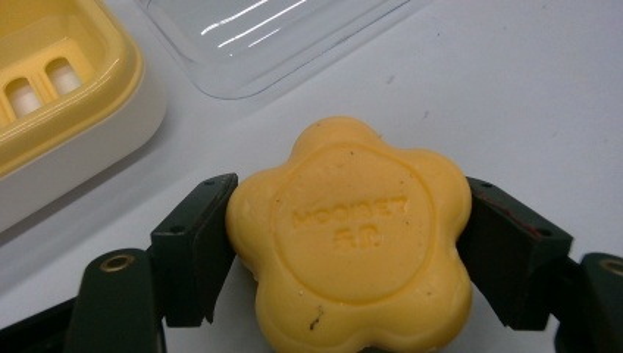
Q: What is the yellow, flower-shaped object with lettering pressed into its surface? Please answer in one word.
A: Soap
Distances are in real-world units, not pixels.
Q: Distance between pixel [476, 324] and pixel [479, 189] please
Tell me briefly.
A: The distance of pixel [476, 324] from pixel [479, 189] is about 4.4 centimetres.
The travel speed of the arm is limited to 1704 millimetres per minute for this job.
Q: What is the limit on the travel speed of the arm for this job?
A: The travel speed of the arm is limited to 1704 millimetres per minute.
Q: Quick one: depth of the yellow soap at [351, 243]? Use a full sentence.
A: The distance from the camera to the yellow soap at [351, 243] is 6.3 centimetres.
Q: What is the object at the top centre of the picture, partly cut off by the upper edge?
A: It is a transparent plastic tray or lid.
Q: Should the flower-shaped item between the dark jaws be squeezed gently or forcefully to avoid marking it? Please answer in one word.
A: Gently
